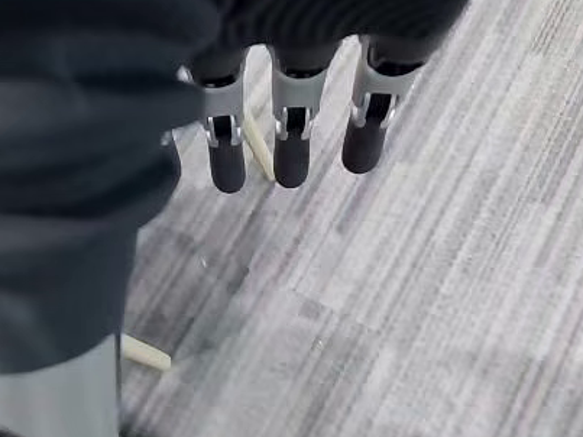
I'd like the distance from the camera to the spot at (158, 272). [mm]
approximately 693 mm
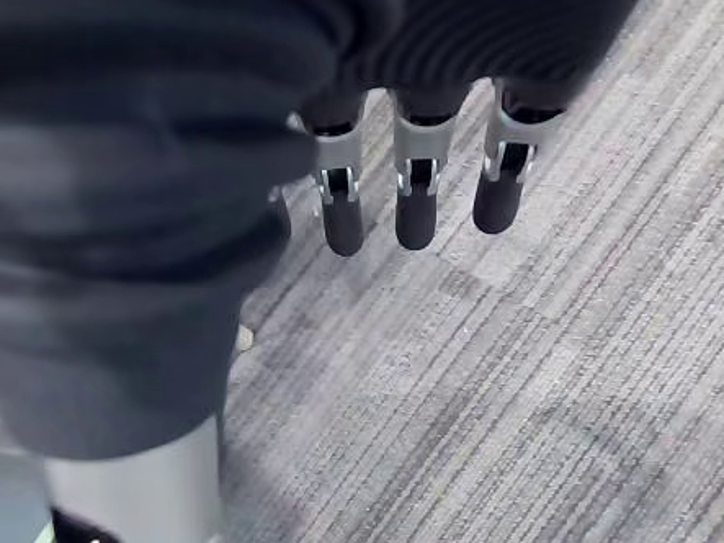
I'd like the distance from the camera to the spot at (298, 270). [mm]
approximately 539 mm
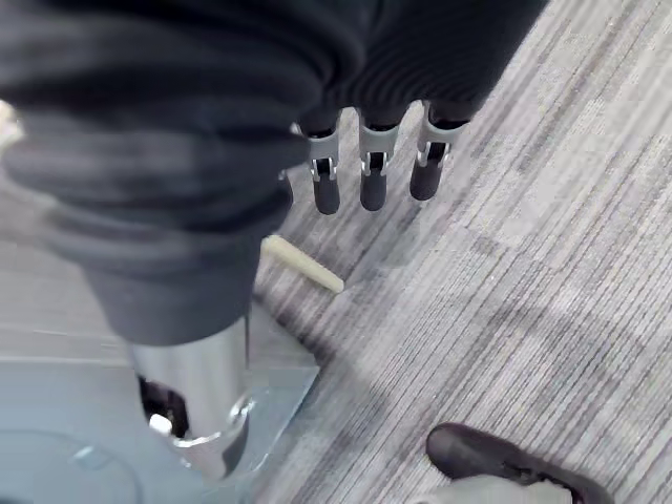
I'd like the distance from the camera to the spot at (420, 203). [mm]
approximately 511 mm
